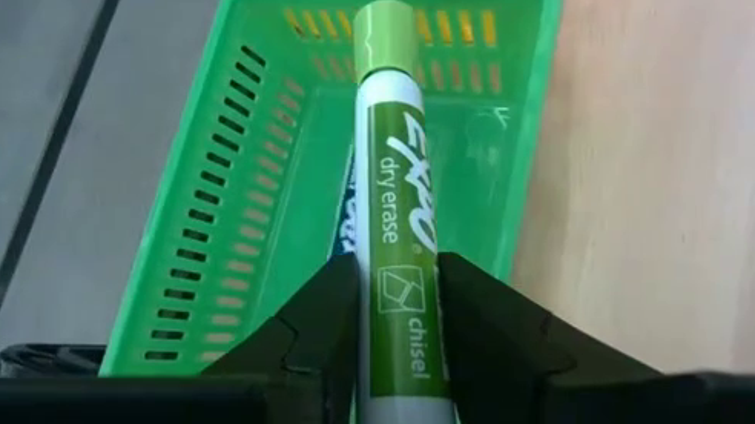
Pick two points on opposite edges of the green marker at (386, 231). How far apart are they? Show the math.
Physical size ≈ 1.6 cm
Edge pixels: (356, 232), (434, 231)
Size in the image = √((434 - 356)² + (232 - 231)²) = 78 px
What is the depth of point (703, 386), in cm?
3.5
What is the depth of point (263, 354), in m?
0.064
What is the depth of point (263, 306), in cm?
19.8
